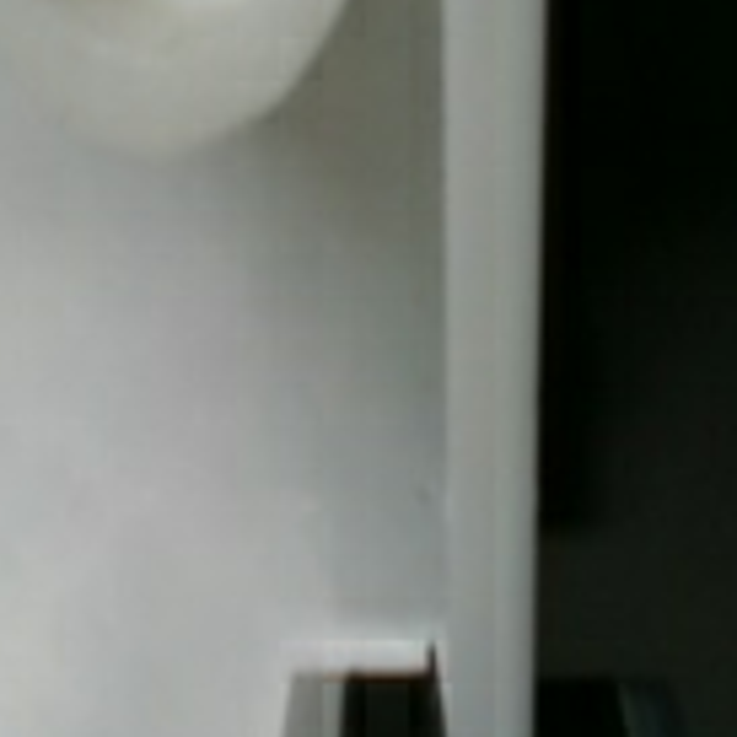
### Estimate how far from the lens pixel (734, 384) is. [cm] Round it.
9 centimeters

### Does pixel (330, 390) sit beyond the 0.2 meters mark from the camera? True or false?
false

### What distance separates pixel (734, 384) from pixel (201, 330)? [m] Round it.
0.06 meters

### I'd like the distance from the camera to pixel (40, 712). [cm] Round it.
12 centimeters

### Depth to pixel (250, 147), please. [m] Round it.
0.10 meters

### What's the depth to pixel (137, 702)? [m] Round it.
0.12 meters

